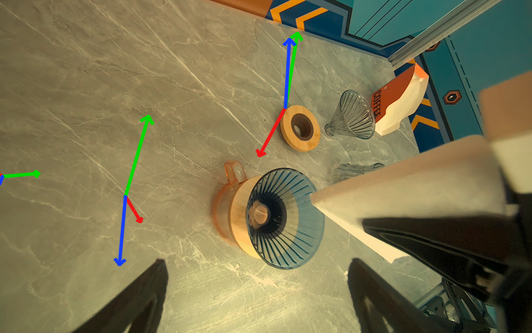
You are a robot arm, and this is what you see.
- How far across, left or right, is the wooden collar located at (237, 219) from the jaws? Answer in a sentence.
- To be in line with the wooden collar located at (237, 219), the fingertips should slide 24 millimetres left.
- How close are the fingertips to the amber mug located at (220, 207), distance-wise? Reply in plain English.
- Distance from the fingertips to the amber mug located at (220, 207): 214 millimetres.
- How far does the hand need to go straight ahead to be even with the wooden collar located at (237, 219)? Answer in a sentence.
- To be level with the wooden collar located at (237, 219), the gripper must still advance 113 millimetres.
